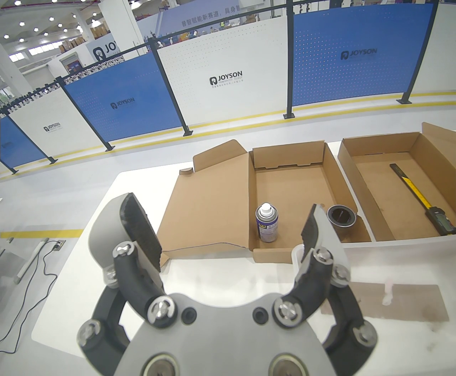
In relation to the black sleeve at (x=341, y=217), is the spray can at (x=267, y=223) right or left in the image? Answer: Left.
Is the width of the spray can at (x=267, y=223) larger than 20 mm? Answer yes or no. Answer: Yes.
